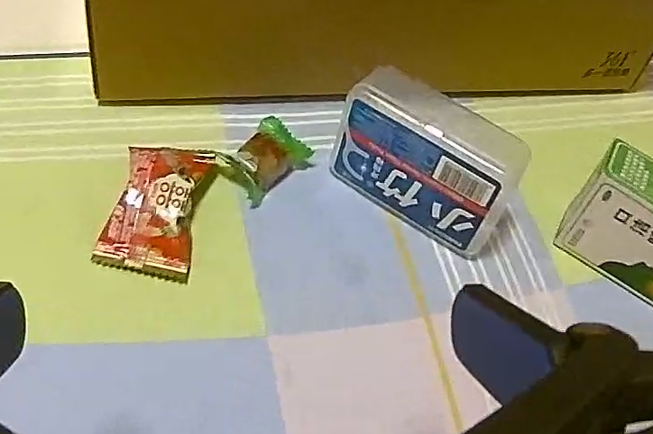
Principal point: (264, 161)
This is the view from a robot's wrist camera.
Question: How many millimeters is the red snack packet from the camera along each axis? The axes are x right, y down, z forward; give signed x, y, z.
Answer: (-38, 37, 291)

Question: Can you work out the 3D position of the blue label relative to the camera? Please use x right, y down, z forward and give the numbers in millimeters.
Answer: (82, 18, 287)

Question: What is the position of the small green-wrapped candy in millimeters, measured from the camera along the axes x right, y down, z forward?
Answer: (12, 16, 318)

